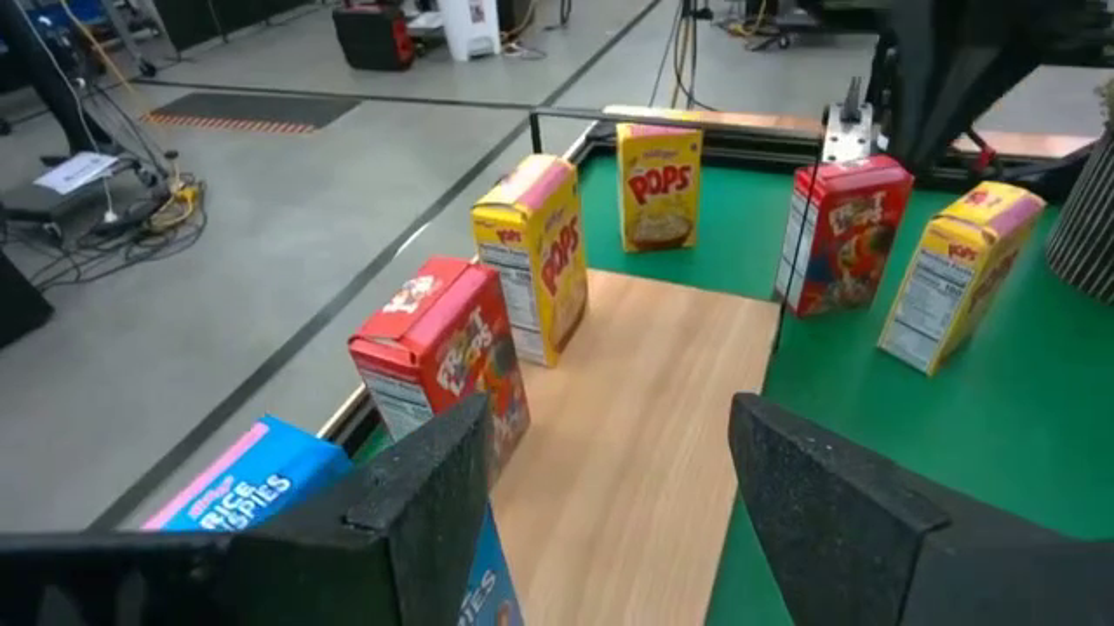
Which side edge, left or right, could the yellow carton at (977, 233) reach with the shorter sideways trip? Right
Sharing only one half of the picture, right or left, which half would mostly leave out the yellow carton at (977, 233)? Left
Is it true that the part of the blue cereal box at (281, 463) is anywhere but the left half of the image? No
